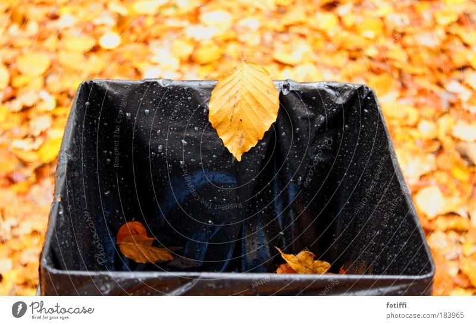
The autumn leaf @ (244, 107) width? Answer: Width-wise, the autumn leaf @ (244, 107) comes in at 2.4 inches.
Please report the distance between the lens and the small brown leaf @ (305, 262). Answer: The distance between the lens and the small brown leaf @ (305, 262) is 26.6 inches.
